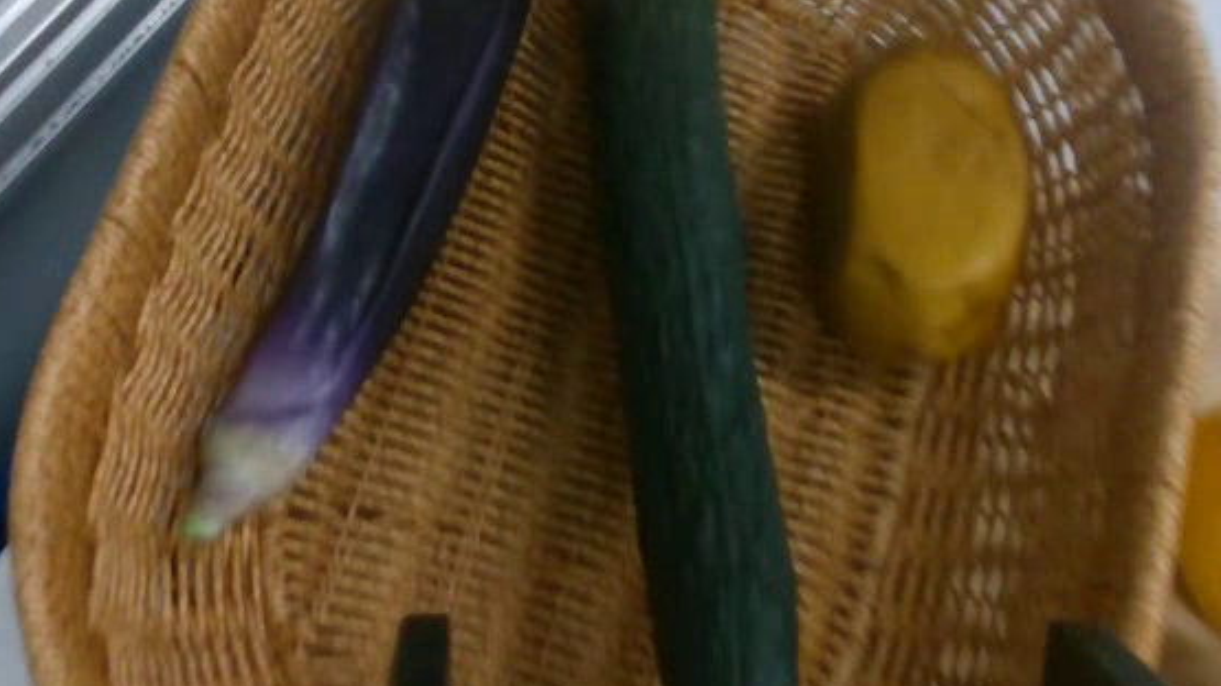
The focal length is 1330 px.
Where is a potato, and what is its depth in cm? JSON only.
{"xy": [920, 187], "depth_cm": 34.8}
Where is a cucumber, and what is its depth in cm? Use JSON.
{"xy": [716, 548], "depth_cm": 30.5}
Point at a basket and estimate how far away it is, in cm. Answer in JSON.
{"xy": [980, 500], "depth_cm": 35.6}
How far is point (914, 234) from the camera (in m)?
0.346
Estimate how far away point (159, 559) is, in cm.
34.6
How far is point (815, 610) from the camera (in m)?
0.363
